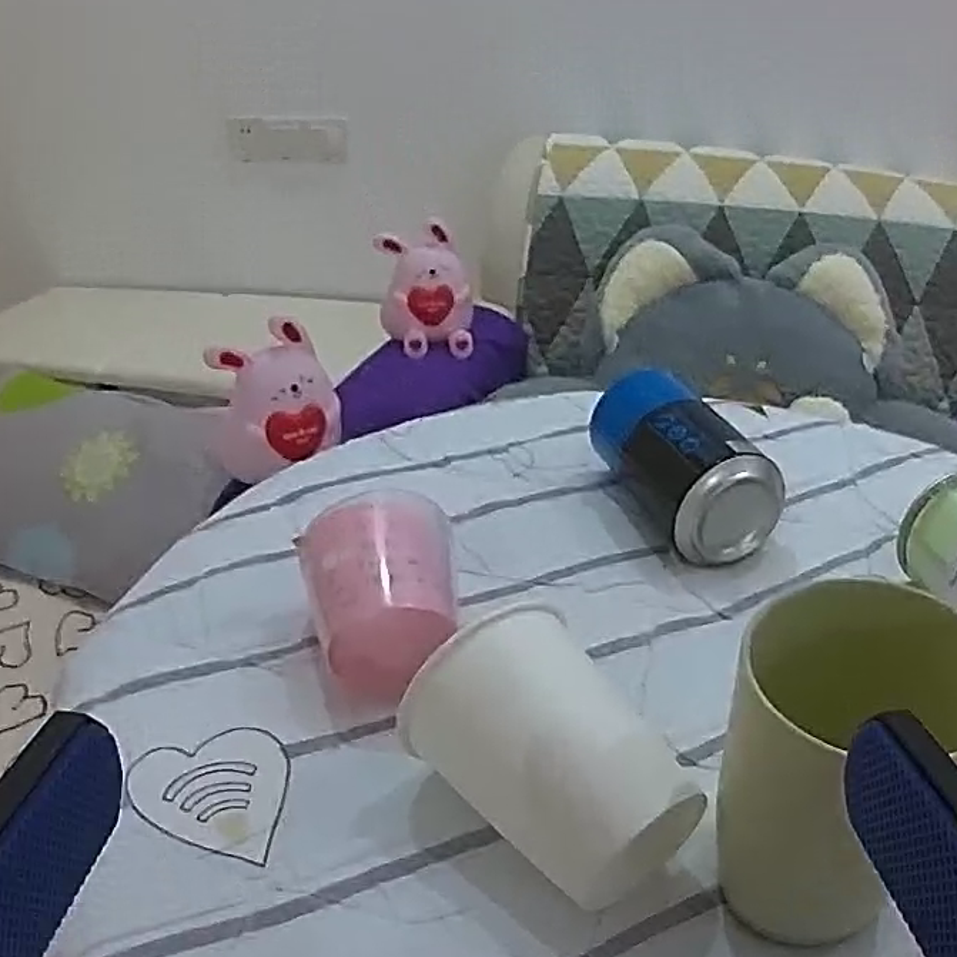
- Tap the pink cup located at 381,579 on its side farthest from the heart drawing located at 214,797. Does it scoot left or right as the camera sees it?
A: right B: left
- B
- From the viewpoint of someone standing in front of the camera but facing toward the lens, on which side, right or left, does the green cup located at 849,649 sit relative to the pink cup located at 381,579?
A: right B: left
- B
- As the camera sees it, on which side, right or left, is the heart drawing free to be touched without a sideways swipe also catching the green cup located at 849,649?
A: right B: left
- B
